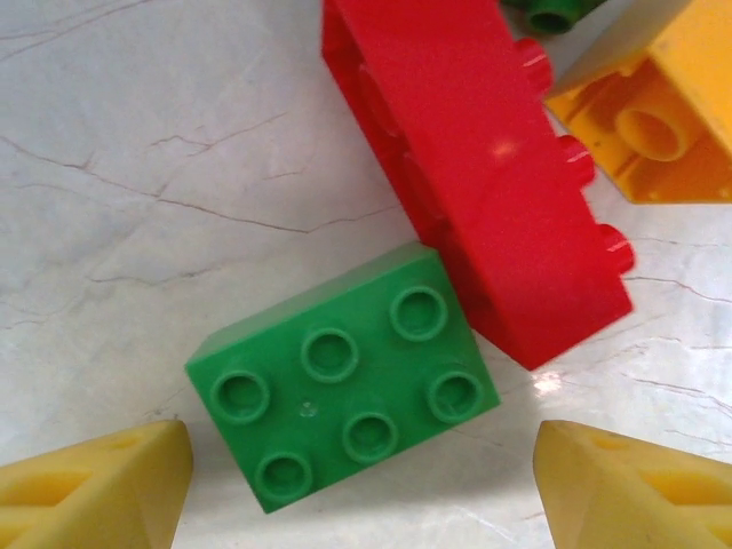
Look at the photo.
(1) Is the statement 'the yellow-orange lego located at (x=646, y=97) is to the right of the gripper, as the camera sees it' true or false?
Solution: true
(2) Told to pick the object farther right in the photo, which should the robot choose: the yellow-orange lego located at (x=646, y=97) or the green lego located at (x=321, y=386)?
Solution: the yellow-orange lego
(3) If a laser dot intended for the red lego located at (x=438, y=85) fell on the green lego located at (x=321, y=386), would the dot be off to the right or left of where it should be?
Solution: left
